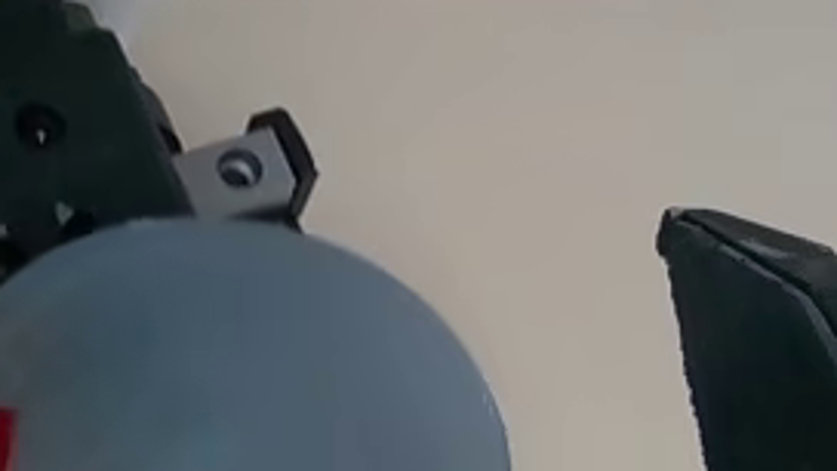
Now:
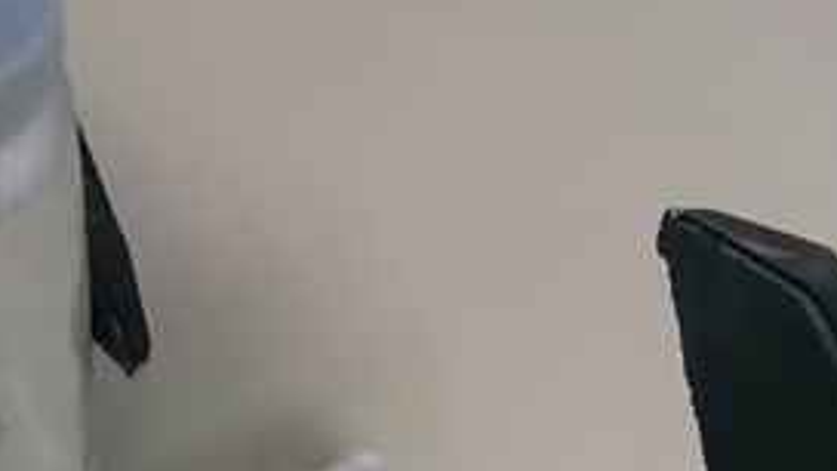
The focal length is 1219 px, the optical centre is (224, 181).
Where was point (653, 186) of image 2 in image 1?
out of view
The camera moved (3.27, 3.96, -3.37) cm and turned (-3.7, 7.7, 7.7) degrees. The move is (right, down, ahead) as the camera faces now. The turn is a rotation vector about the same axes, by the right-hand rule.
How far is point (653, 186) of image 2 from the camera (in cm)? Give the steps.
In image 1: out of view, so can't triangulate
Depth ≈ 40.4 cm
